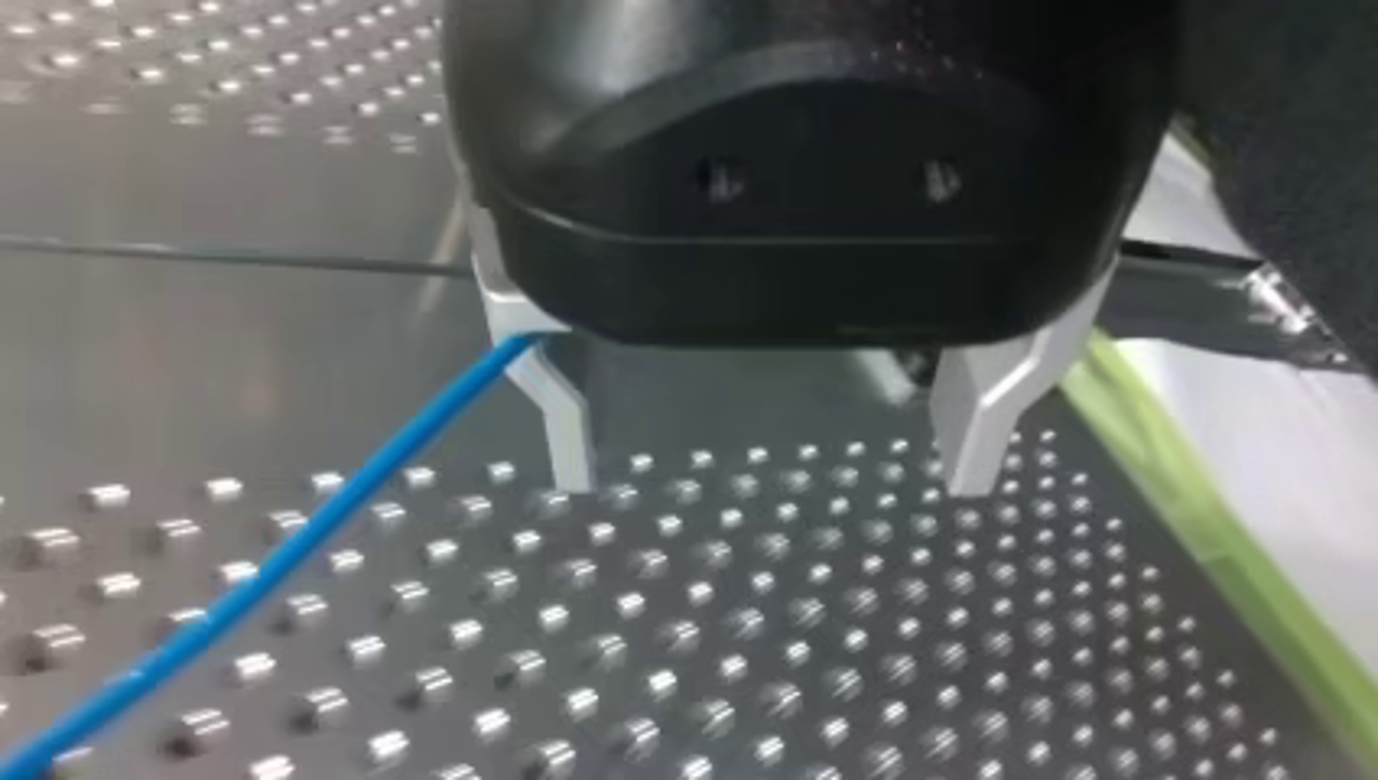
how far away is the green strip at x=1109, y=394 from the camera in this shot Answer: Approx. 40.4 centimeters.
